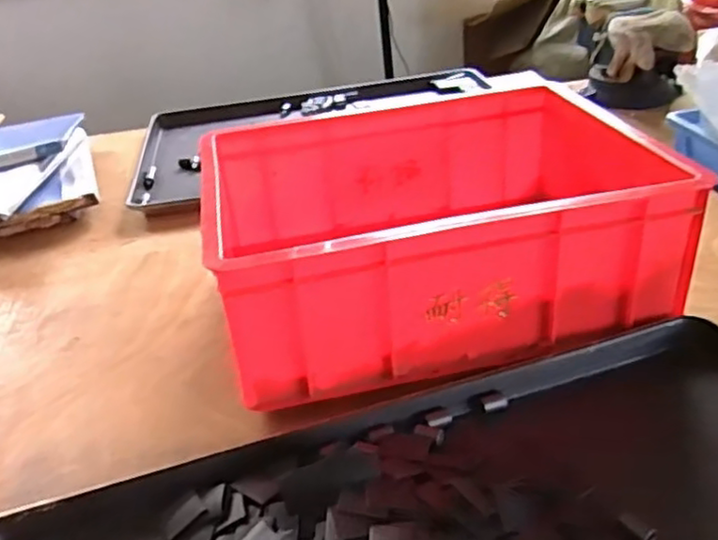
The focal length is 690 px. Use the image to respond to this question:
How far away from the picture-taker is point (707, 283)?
2.289 ft

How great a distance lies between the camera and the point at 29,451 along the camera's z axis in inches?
22.29

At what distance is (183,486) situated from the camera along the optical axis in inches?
19.85

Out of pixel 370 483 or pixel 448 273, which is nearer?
pixel 370 483

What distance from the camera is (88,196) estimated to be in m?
0.917

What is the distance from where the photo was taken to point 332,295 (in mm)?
525

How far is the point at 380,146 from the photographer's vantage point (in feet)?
2.526

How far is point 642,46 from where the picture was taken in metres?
1.074

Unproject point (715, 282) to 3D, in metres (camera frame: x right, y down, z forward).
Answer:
(0.354, 0.012, 0.698)

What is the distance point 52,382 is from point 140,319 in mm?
110

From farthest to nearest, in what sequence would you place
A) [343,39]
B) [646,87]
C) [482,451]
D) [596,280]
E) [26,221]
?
[343,39]
[646,87]
[26,221]
[596,280]
[482,451]

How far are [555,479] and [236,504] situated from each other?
0.222 meters

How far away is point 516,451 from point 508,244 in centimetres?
15.5

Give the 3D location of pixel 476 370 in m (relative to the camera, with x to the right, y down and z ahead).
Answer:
(0.098, 0.084, 0.589)

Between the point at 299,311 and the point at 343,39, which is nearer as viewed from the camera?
the point at 299,311

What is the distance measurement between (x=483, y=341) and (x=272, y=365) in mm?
179

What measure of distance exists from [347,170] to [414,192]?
0.091 m

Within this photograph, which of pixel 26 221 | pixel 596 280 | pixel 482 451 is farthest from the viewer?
pixel 26 221

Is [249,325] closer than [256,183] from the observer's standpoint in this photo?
Yes

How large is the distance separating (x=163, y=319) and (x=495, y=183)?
41.8cm

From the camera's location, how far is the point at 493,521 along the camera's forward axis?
1.439 feet

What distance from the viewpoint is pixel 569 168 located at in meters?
0.797

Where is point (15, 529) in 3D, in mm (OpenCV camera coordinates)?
(-236, 178, 473)
